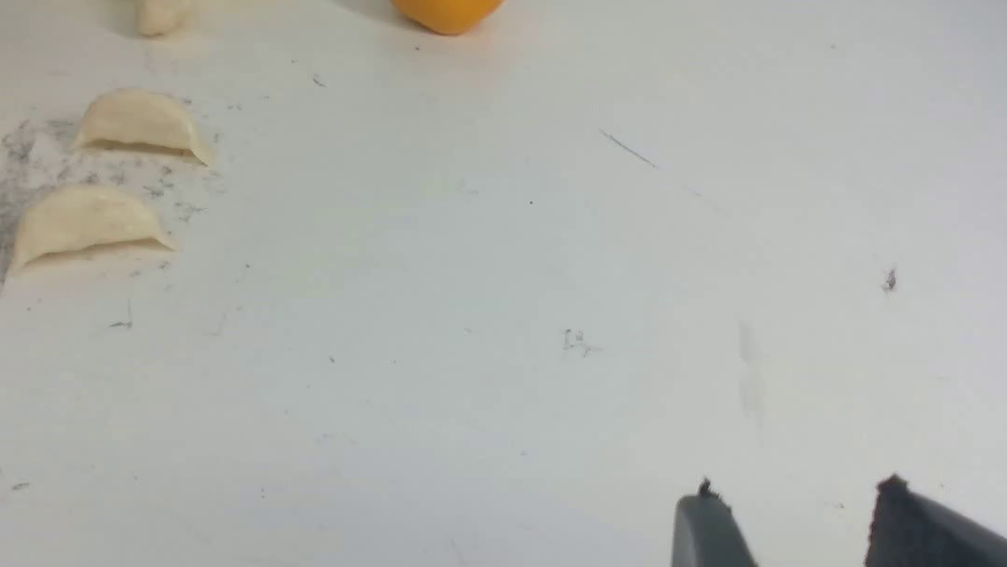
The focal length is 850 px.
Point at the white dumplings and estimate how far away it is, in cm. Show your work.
Location: (84, 223)
Edges: (80, 185), (89, 248)
Apparent size = √((89 − 80)² + (248 − 185)²) = 64 px
Real size ≈ 2.3 cm
Depth = focal length × real size / apparent size = 850 × 2.3 / 64 = 30.5 cm
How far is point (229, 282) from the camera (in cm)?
29.7
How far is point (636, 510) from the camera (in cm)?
24.6
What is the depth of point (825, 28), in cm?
53.2
